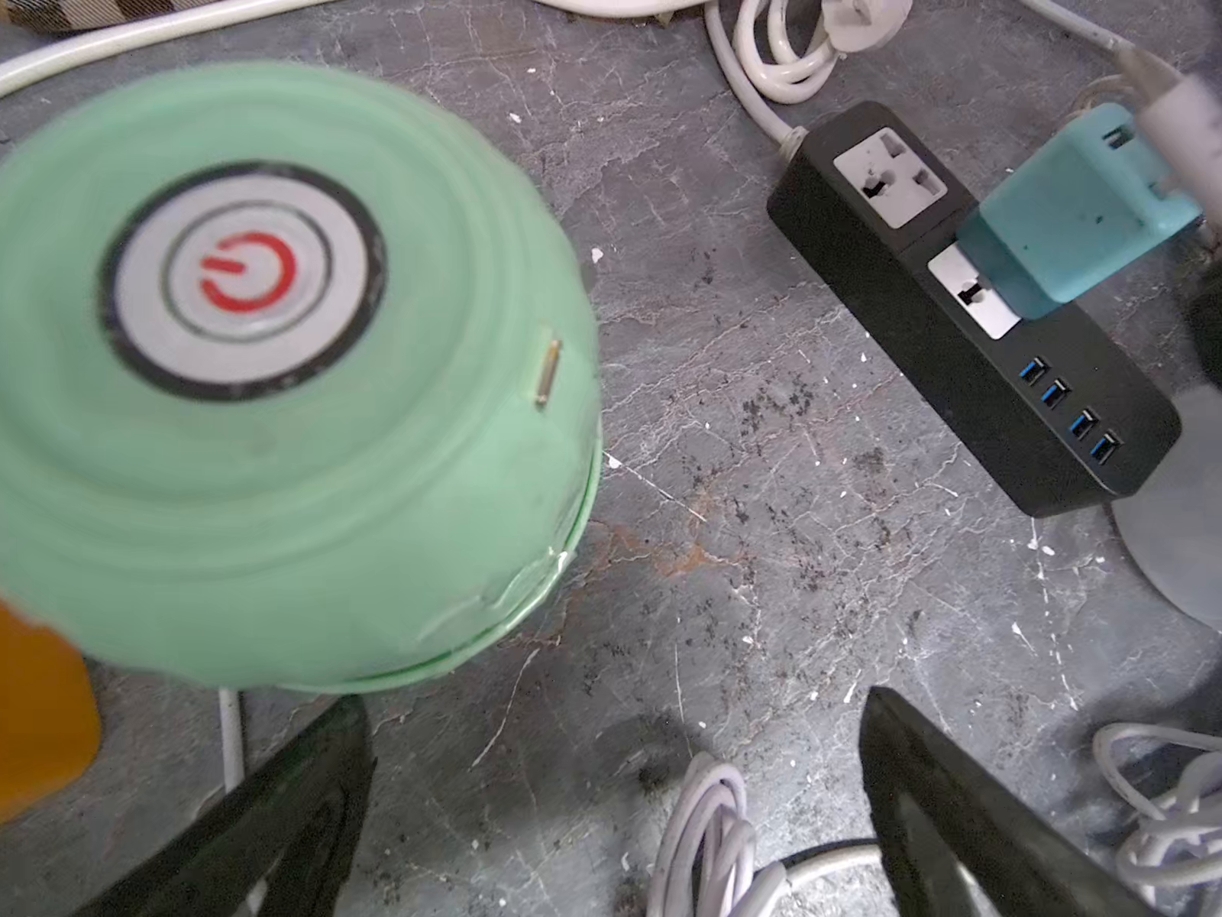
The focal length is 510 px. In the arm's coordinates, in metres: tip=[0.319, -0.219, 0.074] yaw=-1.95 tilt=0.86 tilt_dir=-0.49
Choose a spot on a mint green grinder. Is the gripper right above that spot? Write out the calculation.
Mint green grinder: at (244, 380)
Spot straight below the gripper: (591, 703)
Offset right in the image ~ -0.047 m
Offset up in the image ~ 0.037 m
Image right, in the arm's axes = (cos(yaw), sin(yaw)) = (cos(-1.95), sin(-1.95)) = (-0.370, -0.929)
Image up, in the arm's axes = (-sin(yaw), cos(yaw)) = (0.929, -0.370)
Move = offset right * image right + offset up * image up = -0.047 * (-0.370, -0.929) + 0.037 * (0.929, -0.370) = (0.052, 0.030) m
Target = tip + move = (0.319, -0.219) + (0.052, 0.030) = (0.371, -0.189) m
Distance to move = sqrt(0.052**2 + 0.030**2) = 0.060 m
Lined up (within 0.02 m)? 0.060 >= 0.02, so no
